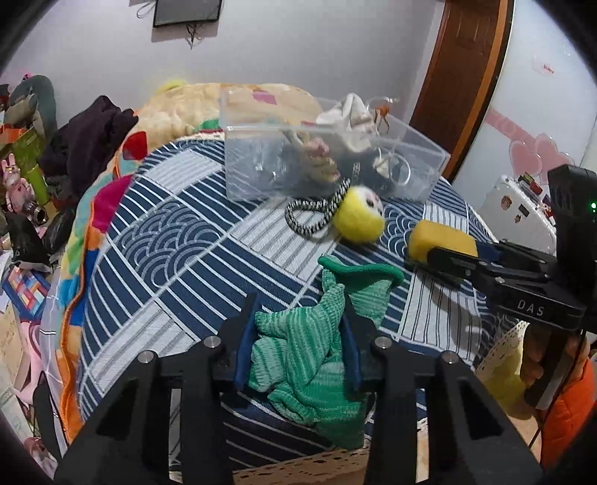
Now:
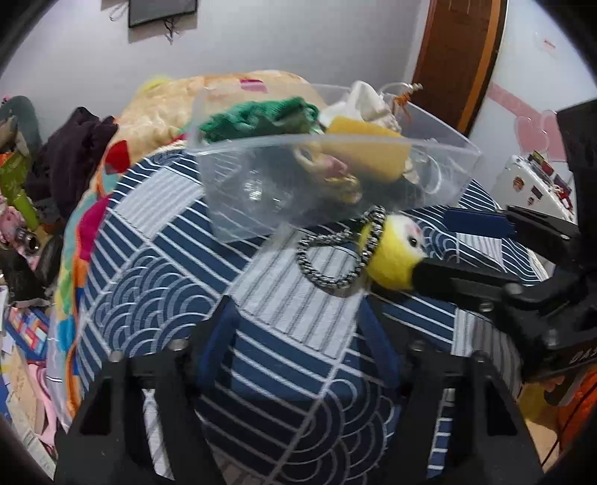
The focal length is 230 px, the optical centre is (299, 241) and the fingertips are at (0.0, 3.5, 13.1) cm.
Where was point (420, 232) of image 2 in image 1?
[379, 202]
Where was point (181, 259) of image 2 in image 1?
[199, 208]
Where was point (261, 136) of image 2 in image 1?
[268, 123]
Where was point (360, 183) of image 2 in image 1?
[337, 166]
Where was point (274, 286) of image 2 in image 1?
[266, 230]
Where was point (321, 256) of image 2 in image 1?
[304, 216]
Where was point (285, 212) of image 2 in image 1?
[280, 184]
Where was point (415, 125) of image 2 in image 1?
[392, 133]
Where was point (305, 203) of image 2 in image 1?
[296, 179]
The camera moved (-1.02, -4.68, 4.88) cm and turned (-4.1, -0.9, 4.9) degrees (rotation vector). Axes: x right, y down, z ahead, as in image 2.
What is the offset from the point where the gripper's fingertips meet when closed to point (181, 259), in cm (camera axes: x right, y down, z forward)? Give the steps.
Match in image 1: (199, 208)
Lens distortion: too large to triangulate
Depth ≈ 13.6 cm
Right of the camera ≈ -7.7 cm
Down from the camera ≈ 1.2 cm
From the fingertips = (right, down, depth) - fingertips = (-7.7, 1.2, 13.6) - (0.0, 3.5, 13.1) = (-7.7, -2.3, 0.5) cm
Between the fingers? no
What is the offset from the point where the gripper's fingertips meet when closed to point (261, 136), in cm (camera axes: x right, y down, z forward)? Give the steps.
Match in image 1: (268, 123)
Lens distortion: too large to triangulate
Depth ≈ 12.8 cm
Right of the camera ≈ -2.3 cm
Down from the camera ≈ -6.4 cm
From the fingertips = (right, down, depth) - fingertips = (-2.3, -6.4, 12.8) - (0.0, 3.5, 13.1) = (-2.3, -9.9, -0.3) cm
Between the fingers? no
